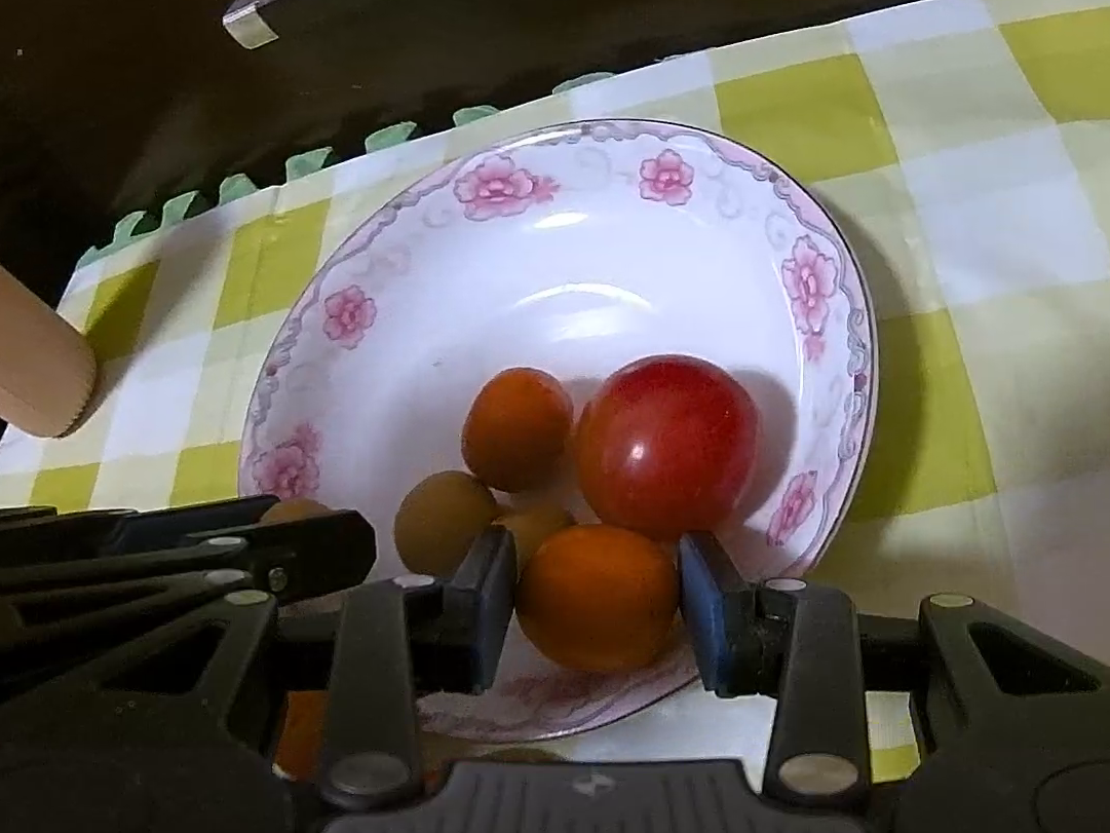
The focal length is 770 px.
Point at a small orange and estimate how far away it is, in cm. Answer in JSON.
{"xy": [599, 590], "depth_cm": 13.0}
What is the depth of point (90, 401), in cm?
31.1
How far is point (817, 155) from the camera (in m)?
0.238
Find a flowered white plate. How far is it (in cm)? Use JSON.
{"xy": [576, 252], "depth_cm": 24.1}
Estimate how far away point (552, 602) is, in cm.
13.1
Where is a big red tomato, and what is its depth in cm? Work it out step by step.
Location: (667, 432)
Opposite edges: (582, 417), (750, 473)
Span in the image = sqrt((750 - 582)^2 + (473 - 417)^2) = 177 px
True span: about 4.1 cm
Distance from the camera = focal length * true span / span in the image = 770 * 4.1 / 177 = 17.8 cm
